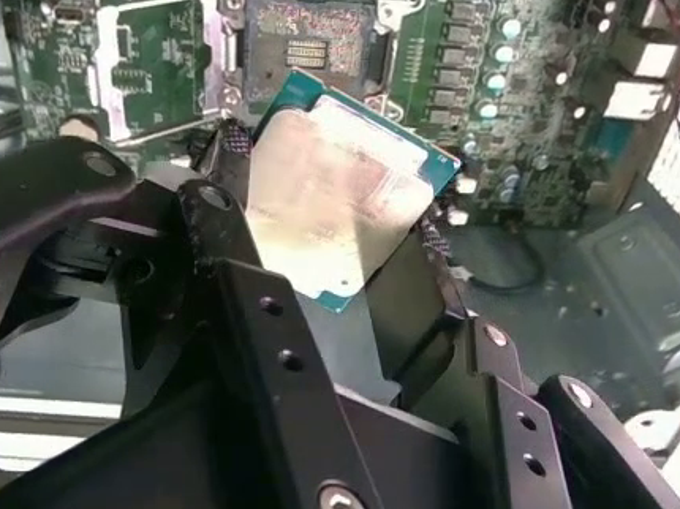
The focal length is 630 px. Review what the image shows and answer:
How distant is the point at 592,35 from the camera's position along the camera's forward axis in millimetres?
301

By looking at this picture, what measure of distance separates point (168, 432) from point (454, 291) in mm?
80

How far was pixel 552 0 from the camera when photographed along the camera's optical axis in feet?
0.95

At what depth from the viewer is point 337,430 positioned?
0.07m

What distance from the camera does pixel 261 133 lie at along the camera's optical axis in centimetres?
13.5

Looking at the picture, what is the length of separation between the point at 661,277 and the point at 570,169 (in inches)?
3.60

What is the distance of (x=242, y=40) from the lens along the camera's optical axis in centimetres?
28.5

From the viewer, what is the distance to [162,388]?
0.308 ft

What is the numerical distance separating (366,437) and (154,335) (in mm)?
40

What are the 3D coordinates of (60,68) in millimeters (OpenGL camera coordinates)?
(-136, 91, -293)

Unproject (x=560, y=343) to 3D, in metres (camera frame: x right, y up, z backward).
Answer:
(0.098, -0.040, -0.292)

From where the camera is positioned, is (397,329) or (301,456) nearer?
(301,456)

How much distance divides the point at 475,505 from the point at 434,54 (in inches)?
10.03

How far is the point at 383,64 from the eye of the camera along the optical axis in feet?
0.99

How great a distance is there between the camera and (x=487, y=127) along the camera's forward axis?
32.7cm

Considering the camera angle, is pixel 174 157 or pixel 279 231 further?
pixel 174 157

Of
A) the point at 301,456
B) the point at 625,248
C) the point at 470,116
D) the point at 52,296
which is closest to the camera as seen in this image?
the point at 301,456
